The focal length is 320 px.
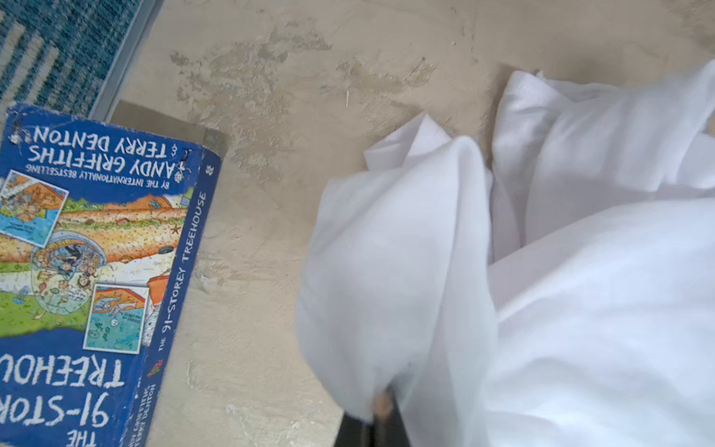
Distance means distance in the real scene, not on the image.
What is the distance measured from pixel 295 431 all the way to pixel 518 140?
8.99 inches

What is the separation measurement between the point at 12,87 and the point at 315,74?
253 millimetres

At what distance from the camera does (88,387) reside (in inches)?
8.11

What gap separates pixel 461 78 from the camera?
229 mm

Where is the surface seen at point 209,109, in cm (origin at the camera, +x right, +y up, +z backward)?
(-11.7, 8.5, -25.6)

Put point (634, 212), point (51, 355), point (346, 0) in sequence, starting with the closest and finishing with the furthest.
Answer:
point (634, 212), point (51, 355), point (346, 0)

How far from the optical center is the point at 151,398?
0.715ft

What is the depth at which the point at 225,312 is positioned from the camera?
22.8 cm

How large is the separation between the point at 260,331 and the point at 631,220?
21.4 cm

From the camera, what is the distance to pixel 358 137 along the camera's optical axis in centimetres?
23.4

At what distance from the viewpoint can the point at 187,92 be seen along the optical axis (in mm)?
262

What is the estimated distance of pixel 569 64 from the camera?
0.219m

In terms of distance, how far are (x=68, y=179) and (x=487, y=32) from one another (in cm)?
31.3

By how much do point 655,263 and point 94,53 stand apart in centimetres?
46.3

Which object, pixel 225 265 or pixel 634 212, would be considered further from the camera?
pixel 225 265

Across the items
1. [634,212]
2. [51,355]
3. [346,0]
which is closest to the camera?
[634,212]

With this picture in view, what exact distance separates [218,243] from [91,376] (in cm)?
10.4

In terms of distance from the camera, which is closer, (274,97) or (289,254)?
(289,254)

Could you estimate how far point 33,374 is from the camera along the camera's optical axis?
210 millimetres

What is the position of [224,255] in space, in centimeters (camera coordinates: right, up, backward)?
(-9.6, -2.2, -23.4)

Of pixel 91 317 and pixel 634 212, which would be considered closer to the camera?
pixel 634 212

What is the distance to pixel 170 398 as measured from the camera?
22.4 cm

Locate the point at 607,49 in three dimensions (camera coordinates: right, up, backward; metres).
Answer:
(0.179, 0.116, -0.217)
